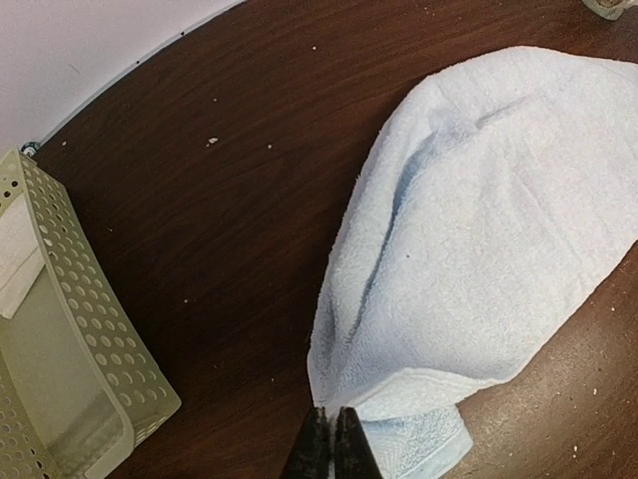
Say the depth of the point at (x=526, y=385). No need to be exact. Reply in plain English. The point at (x=526, y=385) appears at a camera distance of 0.21 metres.
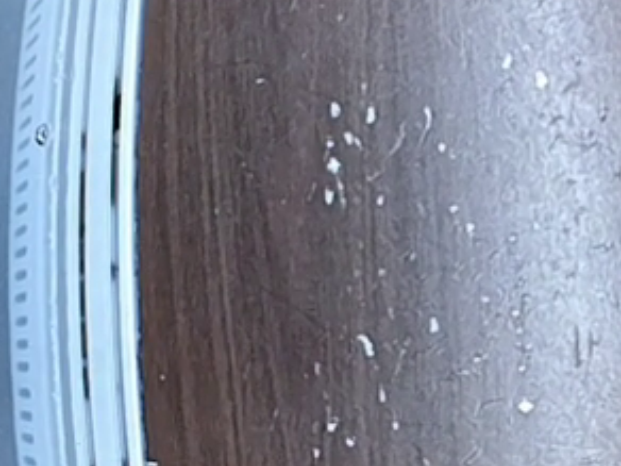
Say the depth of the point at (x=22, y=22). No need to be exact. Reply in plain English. The point at (x=22, y=22) appears at a camera distance of 0.38 metres.
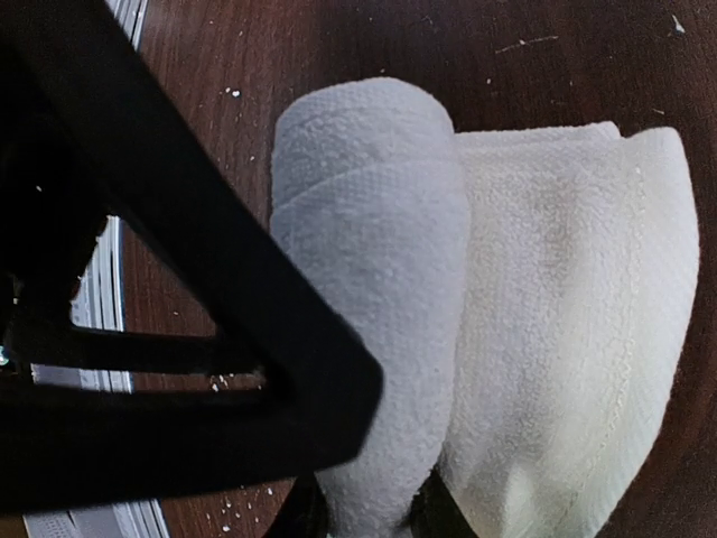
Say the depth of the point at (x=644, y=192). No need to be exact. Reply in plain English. The point at (x=644, y=192) appears at a camera distance of 0.07 metres.
